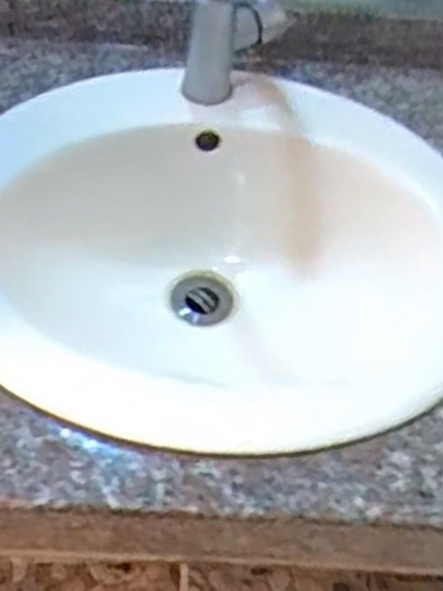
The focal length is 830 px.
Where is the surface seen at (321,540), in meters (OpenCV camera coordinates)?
(0.071, 0.174, 0.607)

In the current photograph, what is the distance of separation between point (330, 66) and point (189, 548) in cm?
53.2

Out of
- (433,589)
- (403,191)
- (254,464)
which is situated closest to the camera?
(254,464)

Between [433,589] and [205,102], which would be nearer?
[205,102]

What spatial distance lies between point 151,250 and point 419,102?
32.2 centimetres

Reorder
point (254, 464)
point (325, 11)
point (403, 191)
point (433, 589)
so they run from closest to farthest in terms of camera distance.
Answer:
point (254, 464) < point (403, 191) < point (325, 11) < point (433, 589)

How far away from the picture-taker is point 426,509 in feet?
1.820

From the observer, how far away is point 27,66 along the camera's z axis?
81.1 centimetres

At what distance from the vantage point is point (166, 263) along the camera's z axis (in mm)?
799

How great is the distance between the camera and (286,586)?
3.547 feet

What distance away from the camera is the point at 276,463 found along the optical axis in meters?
0.562

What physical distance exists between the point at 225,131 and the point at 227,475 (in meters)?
0.346

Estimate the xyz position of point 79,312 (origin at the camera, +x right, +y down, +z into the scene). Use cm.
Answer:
(-13.1, 1.5, 76.4)

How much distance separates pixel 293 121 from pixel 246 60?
0.505 feet

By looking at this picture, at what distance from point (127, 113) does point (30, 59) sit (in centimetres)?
11.8

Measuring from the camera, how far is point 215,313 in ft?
2.696

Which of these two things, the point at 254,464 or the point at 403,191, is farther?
the point at 403,191

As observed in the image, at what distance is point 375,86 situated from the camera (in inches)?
34.02

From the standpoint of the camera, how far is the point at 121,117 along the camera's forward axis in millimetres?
796

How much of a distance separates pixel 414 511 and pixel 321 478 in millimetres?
62

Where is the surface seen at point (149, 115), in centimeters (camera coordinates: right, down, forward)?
(-7.1, -17.6, 79.4)

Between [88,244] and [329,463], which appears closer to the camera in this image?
[329,463]

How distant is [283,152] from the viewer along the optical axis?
769 millimetres
